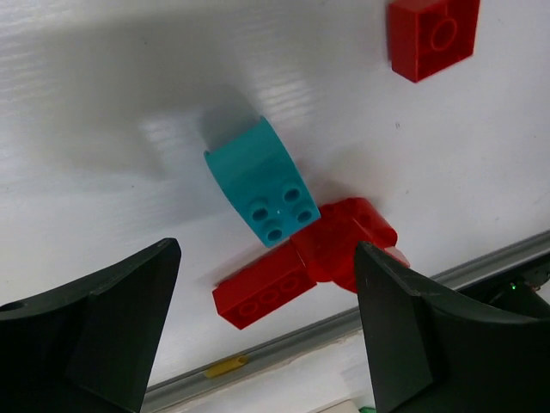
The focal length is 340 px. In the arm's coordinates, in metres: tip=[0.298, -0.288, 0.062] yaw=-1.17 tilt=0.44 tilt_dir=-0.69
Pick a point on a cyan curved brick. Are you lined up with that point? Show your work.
Cyan curved brick: at (258, 176)
Going straight down, the gripper lands at: (254, 234)
Offset right in the picture ≈ 0.004 m
Offset up in the picture ≈ 0.029 m
Picture right, in the arm's axes = (cos(yaw), sin(yaw)) = (cos(-1.17), sin(-1.17)) = (0.390, -0.921)
Picture up, in the arm's axes = (-sin(yaw), cos(yaw)) = (0.921, 0.390)
Move = offset right × picture right + offset up × picture up = 0.004 × (0.390, -0.921) + 0.029 × (0.921, 0.390) = (0.028, 0.008) m
Goal = tip + move = (0.298, -0.288) + (0.028, 0.008) = (0.326, -0.280) m
Length of the move = √(0.028² + 0.008²) = 0.029 m
Lined up (within 0.02 m)? 0.029 ≥ 0.02, so no
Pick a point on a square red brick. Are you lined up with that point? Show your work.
Square red brick: at (431, 34)
Going straight down, the gripper lands at: (254, 234)
Offset right in the picture ≈ 0.088 m
Offset up in the picture ≈ 0.075 m
Picture right, in the arm's axes = (cos(yaw), sin(yaw)) = (cos(-1.17), sin(-1.17)) = (0.390, -0.921)
Picture up, in the arm's axes = (-sin(yaw), cos(yaw)) = (0.921, 0.390)
Move = offset right × picture right + offset up × picture up = 0.088 × (0.390, -0.921) + 0.075 × (0.921, 0.390) = (0.103, -0.052) m
Goal = tip + move = (0.298, -0.288) + (0.103, -0.052) = (0.401, -0.340) m
Length of the move = √(0.103² + (-0.052)²) = 0.115 m
Lined up (within 0.02 m)? 0.115 ≥ 0.02, so no
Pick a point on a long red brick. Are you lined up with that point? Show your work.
Long red brick: at (258, 297)
Going straight down, the gripper lands at: (254, 234)
Offset right in the picture ≈ 0.006 m
Offset up in the picture ≈ -0.078 m
Picture right, in the arm's axes = (cos(yaw), sin(yaw)) = (cos(-1.17), sin(-1.17)) = (0.390, -0.921)
Picture up, in the arm's axes = (-sin(yaw), cos(yaw)) = (0.921, 0.390)
Move = offset right × picture right + offset up × picture up = 0.006 × (0.390, -0.921) + (-0.078) × (0.921, 0.390) = (-0.069, -0.036) m
Goal = tip + move = (0.298, -0.288) + (-0.069, -0.036) = (0.229, -0.324) m
Length of the move = √((-0.069)² + (-0.036)²) = 0.078 m
Lined up (within 0.02 m)? 0.078 ≥ 0.02, so no
